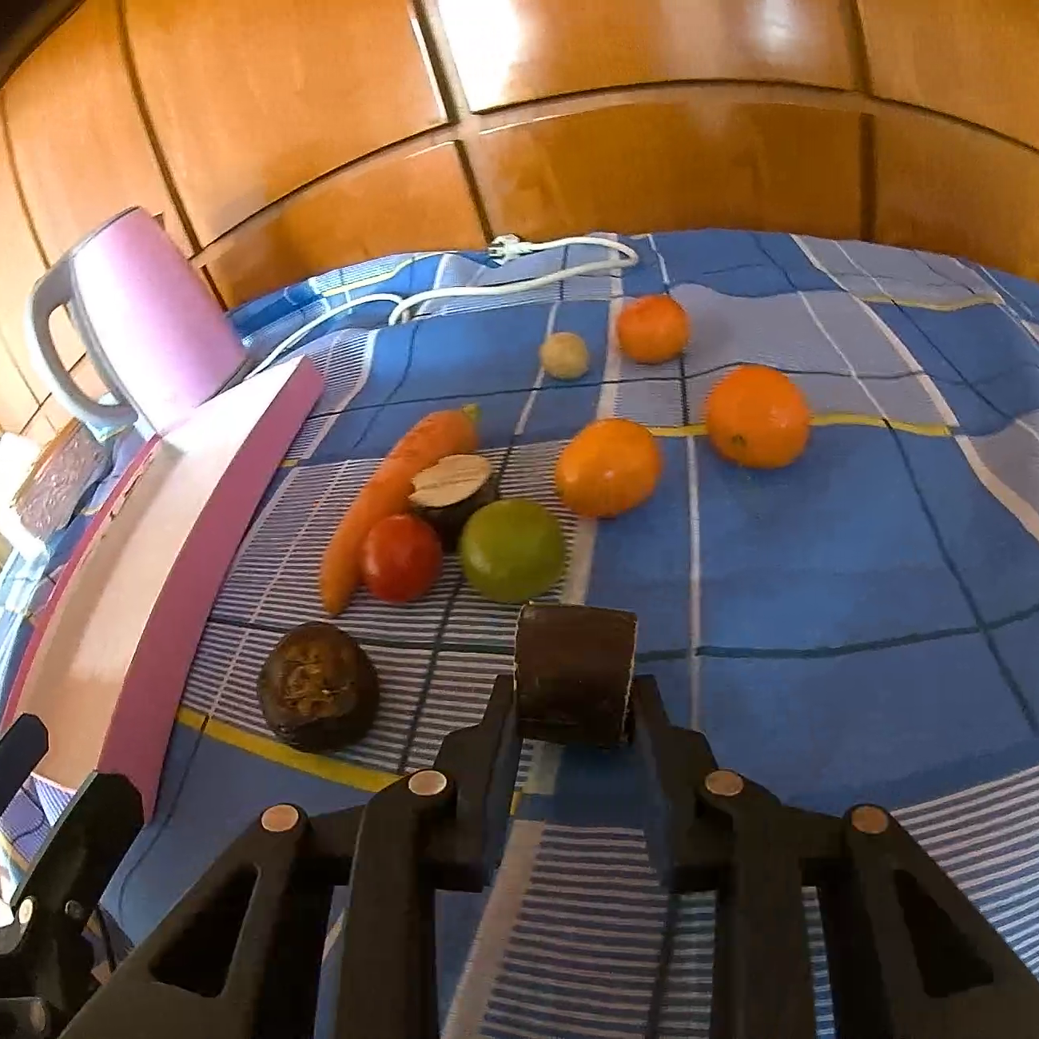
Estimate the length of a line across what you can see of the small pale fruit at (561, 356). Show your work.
Physical size ≈ 2.7 cm
Opposite edges: (539, 356), (591, 356)
Size in pixels = 591 − 539 = 52 px
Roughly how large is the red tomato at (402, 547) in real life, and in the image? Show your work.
Physical size ≈ 3.1 cm
Opposite edges: (402, 514), (402, 603)
Size in pixels = 603 − 514 = 89 px
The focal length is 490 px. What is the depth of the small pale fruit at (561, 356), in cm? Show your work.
Depth = focal length × physical size / size in pixels = 490 × 2.7 / 52 = 25.4 cm
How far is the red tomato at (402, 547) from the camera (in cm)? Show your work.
Depth = focal length × physical size / size in pixels = 490 × 3.1 / 89 = 17.1 cm
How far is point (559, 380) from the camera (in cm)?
25.2
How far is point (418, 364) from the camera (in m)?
0.292
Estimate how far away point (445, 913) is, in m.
0.095
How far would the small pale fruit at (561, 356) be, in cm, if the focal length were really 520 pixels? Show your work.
Depth = focal length × physical size / size in pixels = 520 × 2.7 / 52 = 27.0 cm
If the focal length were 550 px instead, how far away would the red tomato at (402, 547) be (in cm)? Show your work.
Depth = focal length × physical size / size in pixels = 550 × 3.1 / 89 = 19.2 cm
